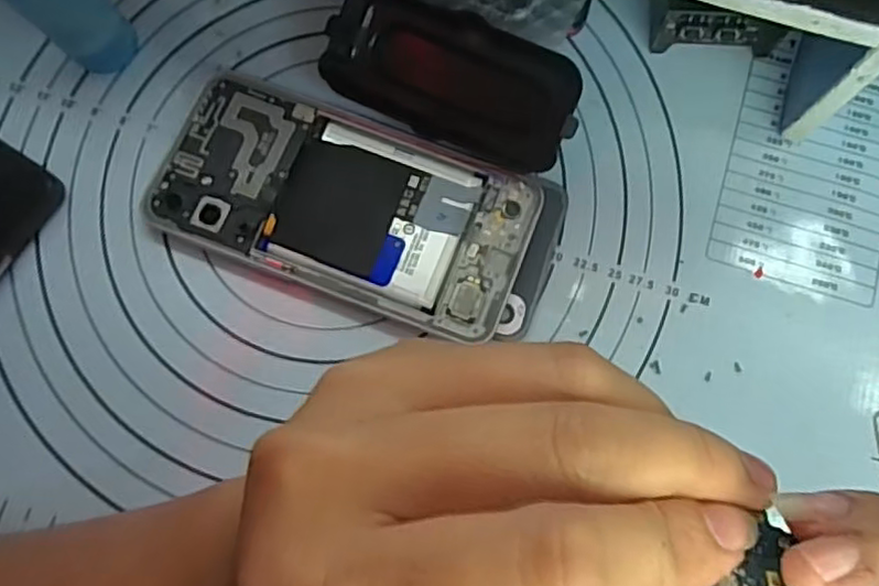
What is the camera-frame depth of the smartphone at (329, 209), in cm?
30.7
